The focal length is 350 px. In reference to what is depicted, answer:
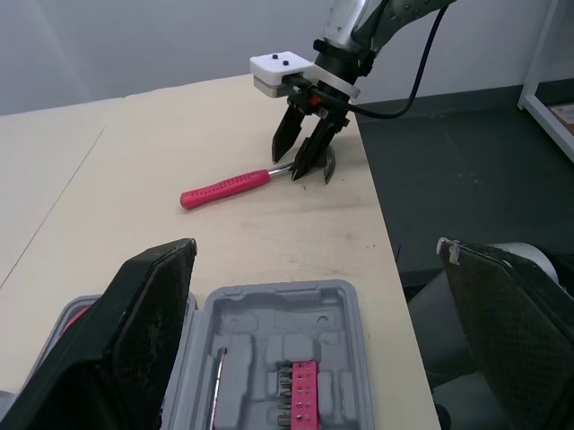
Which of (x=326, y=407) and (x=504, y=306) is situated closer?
(x=504, y=306)

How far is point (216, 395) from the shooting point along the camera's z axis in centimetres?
23.3

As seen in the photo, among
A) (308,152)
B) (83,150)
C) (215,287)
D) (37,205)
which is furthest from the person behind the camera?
(83,150)

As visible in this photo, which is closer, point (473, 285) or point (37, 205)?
point (473, 285)

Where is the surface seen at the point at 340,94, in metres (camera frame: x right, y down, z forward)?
(0.053, -0.122, 0.352)

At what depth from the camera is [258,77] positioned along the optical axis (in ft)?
1.083

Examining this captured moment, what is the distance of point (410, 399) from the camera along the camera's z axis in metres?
0.228

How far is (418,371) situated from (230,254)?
0.616ft

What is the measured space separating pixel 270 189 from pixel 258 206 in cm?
2.7

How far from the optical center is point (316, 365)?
23.8cm

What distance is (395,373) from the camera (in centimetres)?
24.1

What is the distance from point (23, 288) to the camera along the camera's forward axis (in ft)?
1.148

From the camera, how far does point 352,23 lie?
32.9 cm

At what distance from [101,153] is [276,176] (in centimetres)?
28.4

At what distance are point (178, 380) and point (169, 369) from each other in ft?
0.612

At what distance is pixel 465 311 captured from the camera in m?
0.089

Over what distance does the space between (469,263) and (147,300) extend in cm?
7.5

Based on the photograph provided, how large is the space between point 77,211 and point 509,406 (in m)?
0.465

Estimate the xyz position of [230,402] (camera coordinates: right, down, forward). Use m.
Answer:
(-0.038, 0.122, 0.228)

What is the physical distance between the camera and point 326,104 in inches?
13.60

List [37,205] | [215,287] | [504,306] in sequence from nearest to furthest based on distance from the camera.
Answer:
1. [504,306]
2. [215,287]
3. [37,205]

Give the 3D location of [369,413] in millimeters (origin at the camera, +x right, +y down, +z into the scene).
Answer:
(50, 121, 214)

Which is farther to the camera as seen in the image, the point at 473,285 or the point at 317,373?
the point at 317,373
